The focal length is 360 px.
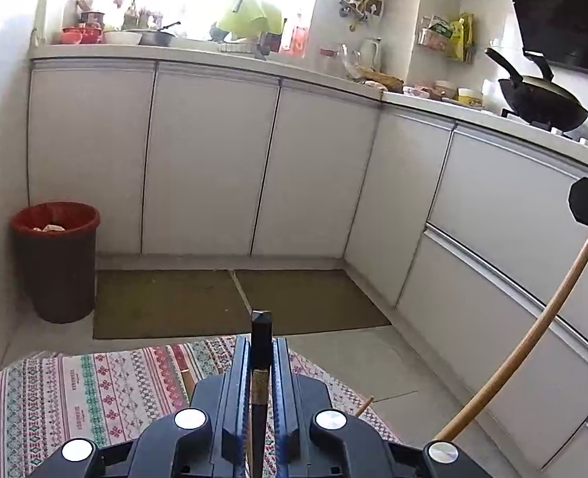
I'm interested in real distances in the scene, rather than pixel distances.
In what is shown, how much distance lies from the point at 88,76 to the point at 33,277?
0.604m

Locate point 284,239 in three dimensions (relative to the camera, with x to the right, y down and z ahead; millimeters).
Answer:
(-34, 1, 1374)

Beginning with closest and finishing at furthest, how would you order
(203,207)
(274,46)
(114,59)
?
(114,59) → (203,207) → (274,46)

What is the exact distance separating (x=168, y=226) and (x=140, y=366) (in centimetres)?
74.9

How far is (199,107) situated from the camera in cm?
104.3

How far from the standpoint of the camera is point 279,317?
45.79 inches

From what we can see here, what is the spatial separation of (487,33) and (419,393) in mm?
1555

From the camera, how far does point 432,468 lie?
0.060 m

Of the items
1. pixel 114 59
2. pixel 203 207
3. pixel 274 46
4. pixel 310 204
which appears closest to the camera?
pixel 114 59

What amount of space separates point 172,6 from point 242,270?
1.251 metres

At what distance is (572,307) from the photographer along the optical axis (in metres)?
0.613

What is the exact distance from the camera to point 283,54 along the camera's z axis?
160.9 centimetres

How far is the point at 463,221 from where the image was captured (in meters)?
0.938

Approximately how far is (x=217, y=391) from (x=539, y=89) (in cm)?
115.5

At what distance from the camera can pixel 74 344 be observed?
81.8 centimetres

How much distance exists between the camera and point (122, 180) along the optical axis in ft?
3.420

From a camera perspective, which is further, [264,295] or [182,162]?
[264,295]

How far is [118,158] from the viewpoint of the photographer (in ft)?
3.307

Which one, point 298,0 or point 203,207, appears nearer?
point 203,207

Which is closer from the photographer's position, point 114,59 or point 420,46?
point 114,59

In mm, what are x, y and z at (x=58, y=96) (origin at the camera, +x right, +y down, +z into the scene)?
(-685, -440, 851)

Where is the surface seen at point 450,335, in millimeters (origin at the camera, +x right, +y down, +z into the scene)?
(463, 271, 960)

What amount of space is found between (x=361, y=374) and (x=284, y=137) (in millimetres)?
792
